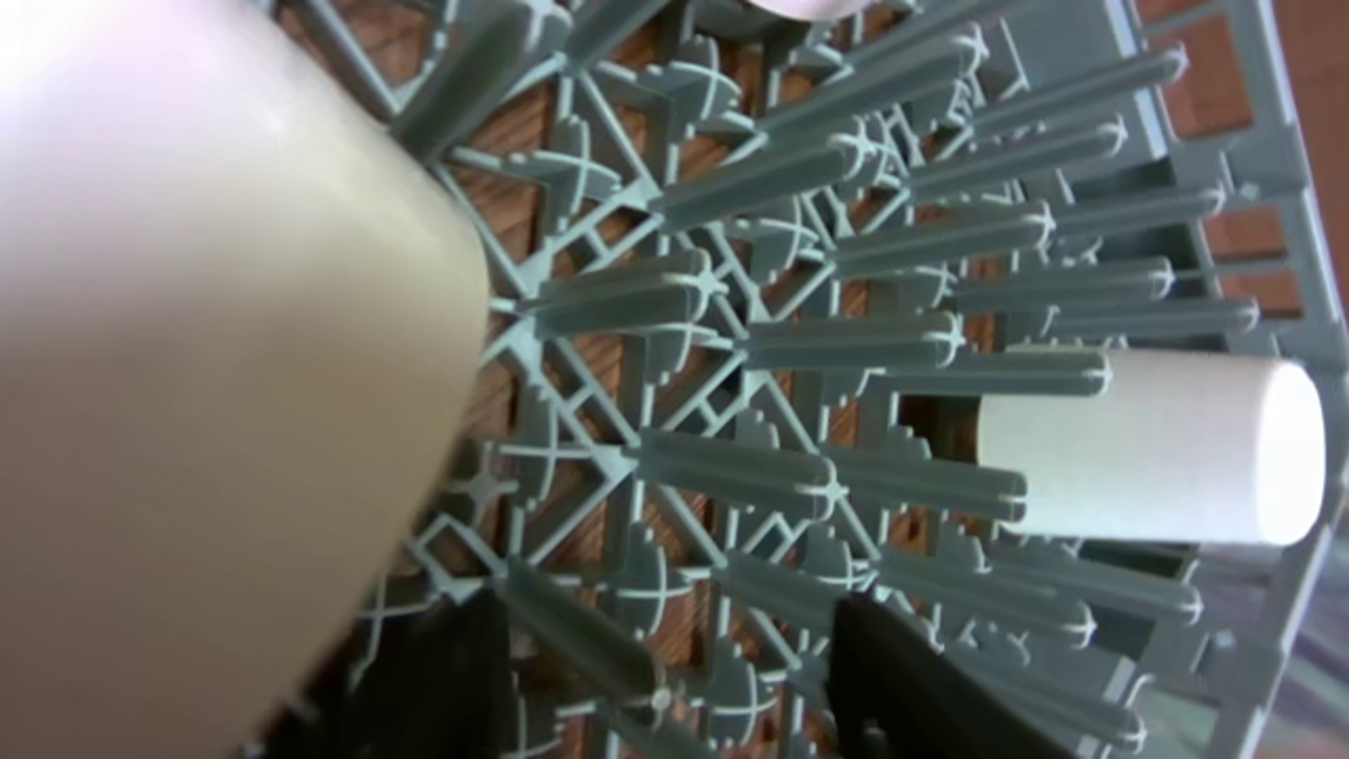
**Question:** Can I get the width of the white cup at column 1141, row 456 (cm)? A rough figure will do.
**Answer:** The white cup at column 1141, row 456: about 6 cm.

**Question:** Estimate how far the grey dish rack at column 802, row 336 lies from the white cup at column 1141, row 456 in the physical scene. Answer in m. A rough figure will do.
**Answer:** About 0.12 m.

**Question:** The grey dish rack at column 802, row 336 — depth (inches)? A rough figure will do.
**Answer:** 8 in.

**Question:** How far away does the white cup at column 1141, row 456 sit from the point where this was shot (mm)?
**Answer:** The camera is 219 mm from the white cup at column 1141, row 456.

